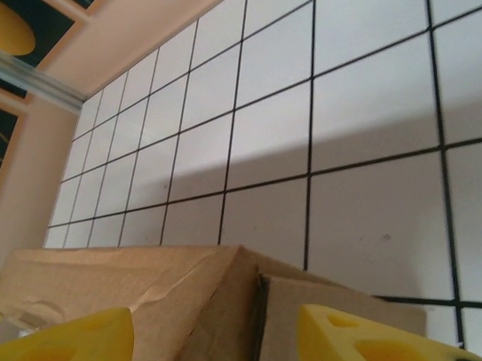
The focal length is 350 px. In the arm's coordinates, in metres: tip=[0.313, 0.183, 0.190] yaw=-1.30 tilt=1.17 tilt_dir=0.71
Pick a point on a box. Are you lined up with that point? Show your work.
Box: pixel (146, 289)
Going straight down, the gripper lands at: (431, 359)
Offset right in the image ≈ -0.049 m
Offset up in the image ≈ 0.021 m
Image right, in the arm's axes = (cos(yaw), sin(yaw)) = (cos(-1.30), sin(-1.30)) = (0.267, -0.964)
Image up, in the arm's axes = (-sin(yaw), cos(yaw)) = (0.964, 0.267)
Move = offset right × image right + offset up × image up = -0.049 × (0.267, -0.964) + 0.021 × (0.964, 0.267) = (0.007, 0.053) m
Target = tip + move = (0.313, 0.183) + (0.007, 0.053) = (0.320, 0.236) m
Length of the move = √(0.007² + 0.053²) = 0.053 m
Lined up (within 0.02 m)? 0.053 ≥ 0.02, so no
